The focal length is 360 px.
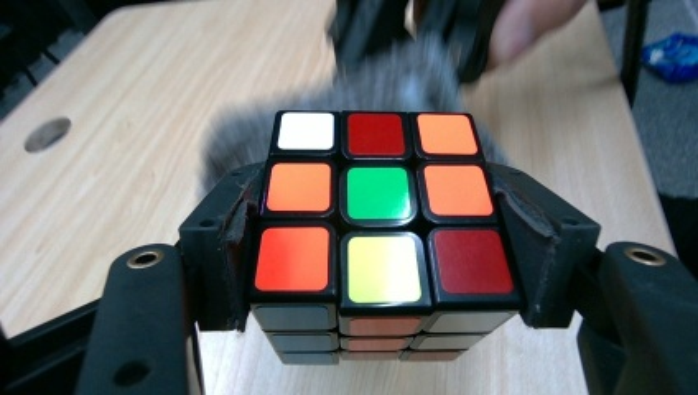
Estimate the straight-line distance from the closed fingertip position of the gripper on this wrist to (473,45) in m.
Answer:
0.071

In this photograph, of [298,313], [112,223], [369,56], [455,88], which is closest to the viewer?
[298,313]

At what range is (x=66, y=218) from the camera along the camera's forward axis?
11.41 inches

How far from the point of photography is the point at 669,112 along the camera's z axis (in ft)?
3.337

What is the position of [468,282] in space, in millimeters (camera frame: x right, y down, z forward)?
(26, 19, 78)

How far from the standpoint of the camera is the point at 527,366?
16.9 centimetres

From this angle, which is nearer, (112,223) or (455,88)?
(455,88)

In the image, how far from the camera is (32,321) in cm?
23.9

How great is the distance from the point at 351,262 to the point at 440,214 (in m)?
0.025

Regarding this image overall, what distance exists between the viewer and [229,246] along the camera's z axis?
73mm

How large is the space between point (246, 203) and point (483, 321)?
0.062m

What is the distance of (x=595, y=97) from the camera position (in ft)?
0.834

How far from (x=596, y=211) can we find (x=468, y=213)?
164 mm

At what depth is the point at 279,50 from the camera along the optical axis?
0.372 meters

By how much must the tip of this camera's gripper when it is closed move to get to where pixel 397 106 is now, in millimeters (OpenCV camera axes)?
(8, -36, 21)

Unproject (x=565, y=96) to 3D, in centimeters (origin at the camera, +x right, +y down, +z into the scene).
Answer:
(15.9, -7.5, 26.0)

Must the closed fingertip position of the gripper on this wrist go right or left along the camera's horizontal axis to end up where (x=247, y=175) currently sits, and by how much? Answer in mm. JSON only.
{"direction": "left", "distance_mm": 37}

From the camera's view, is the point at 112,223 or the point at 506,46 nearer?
the point at 506,46

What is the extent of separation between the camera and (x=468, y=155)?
0.097 meters

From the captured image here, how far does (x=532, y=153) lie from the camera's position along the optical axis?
0.237 m

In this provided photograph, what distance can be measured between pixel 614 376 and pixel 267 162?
8.6 cm

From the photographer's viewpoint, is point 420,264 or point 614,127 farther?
point 614,127

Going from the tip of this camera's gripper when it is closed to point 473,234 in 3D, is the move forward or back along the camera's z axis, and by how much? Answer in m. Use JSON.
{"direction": "back", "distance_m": 0.027}

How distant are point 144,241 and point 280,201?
0.721 feet

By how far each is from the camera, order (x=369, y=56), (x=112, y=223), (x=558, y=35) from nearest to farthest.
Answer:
(x=369, y=56)
(x=112, y=223)
(x=558, y=35)

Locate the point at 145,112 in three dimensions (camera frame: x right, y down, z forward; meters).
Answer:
(-0.203, -0.085, 0.354)
